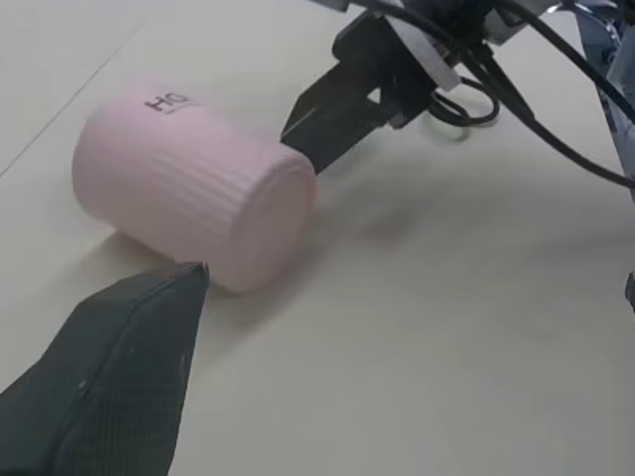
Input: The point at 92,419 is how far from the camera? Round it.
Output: 0.06m
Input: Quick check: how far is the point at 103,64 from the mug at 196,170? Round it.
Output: 0.29m
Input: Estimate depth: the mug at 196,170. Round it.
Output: 0.30m
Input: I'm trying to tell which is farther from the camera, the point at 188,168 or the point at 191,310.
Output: the point at 188,168
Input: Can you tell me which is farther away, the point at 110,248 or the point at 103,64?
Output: the point at 103,64
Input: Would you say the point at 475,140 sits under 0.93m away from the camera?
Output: yep
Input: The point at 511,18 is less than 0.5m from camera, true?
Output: yep
